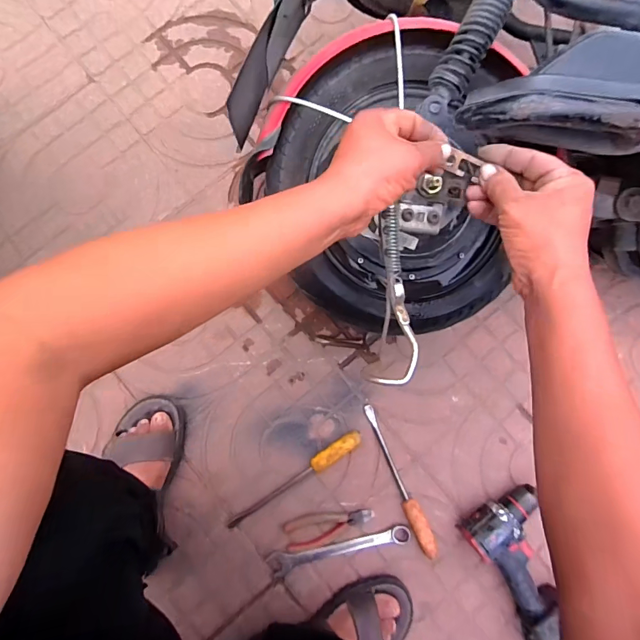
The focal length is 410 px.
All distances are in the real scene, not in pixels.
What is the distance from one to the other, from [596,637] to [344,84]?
0.565 m

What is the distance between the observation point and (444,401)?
2.366ft

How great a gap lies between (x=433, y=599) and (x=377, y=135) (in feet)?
2.384

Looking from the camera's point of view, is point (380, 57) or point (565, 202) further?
point (380, 57)

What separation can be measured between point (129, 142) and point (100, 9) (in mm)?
279

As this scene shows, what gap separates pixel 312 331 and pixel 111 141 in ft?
1.666

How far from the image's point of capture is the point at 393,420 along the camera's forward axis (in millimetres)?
714

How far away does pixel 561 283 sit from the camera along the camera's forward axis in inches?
12.91

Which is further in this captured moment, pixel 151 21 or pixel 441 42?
pixel 151 21

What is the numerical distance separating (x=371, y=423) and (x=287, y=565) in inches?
10.57

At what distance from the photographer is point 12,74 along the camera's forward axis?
2.388 ft

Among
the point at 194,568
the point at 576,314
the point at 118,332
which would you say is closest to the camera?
the point at 118,332

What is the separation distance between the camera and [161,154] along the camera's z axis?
71.5 cm

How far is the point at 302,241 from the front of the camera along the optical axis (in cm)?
31.3

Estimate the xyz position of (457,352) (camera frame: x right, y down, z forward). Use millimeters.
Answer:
(238, 58, 726)

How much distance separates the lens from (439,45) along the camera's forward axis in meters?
0.489

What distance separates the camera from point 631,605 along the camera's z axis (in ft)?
0.879

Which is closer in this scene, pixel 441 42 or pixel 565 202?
pixel 565 202

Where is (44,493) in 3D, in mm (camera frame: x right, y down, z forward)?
(-136, 86, 195)

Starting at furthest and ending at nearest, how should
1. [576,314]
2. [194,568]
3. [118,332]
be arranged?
[194,568] → [576,314] → [118,332]

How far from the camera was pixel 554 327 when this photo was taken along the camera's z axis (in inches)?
13.04

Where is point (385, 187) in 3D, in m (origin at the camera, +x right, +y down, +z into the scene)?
(0.052, -0.107, 0.328)

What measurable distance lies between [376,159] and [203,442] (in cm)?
54.5
